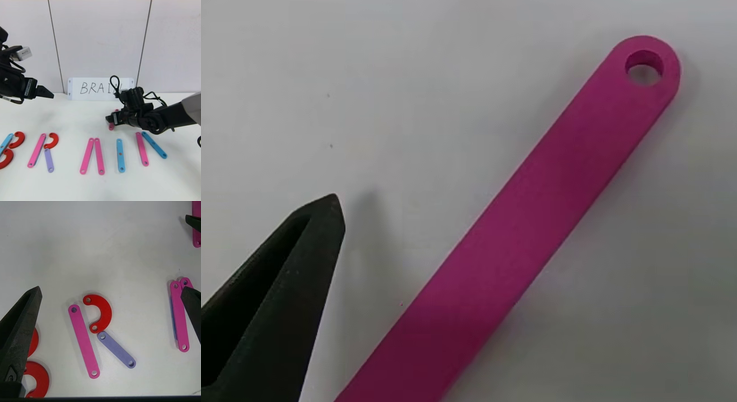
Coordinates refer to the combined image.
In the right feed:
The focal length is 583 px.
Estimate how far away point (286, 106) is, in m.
0.148
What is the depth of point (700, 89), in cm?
14.2
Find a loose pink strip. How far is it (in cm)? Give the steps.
Pixel: (490, 267)
Opposite edges: (456, 245), (521, 296)
Size in the image = √((521 − 456)² + (296 − 245)²) = 83 px
Physical size ≈ 1.8 cm
Distance from the camera = focal length × physical size / size in the image = 583 × 1.8 / 83 = 12.6 cm
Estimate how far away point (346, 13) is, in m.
0.151
